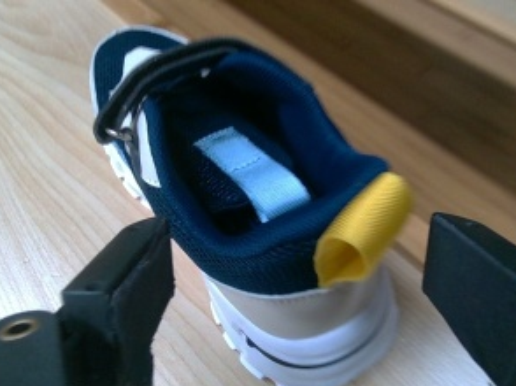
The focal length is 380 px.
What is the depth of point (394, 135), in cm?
24.3
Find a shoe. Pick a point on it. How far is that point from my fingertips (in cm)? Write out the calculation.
Where the fingertips would meet: pixel (298, 232), depth ≈ 11.2 cm
Shoe: pixel (285, 264), depth ≈ 12.0 cm
Ahead = object depth − fingertip depth = 12.0 − 11.2 = 0.8 cm
Right of the fingertips ≈ -0.3 cm
Down from the fingertips ≈ 1.0 cm
Distance = √(ahead² + right² + down²) = √(0.8² + (-0.3)² + 1.0²) = 1.3 cm
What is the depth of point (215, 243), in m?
0.12
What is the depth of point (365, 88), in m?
0.27
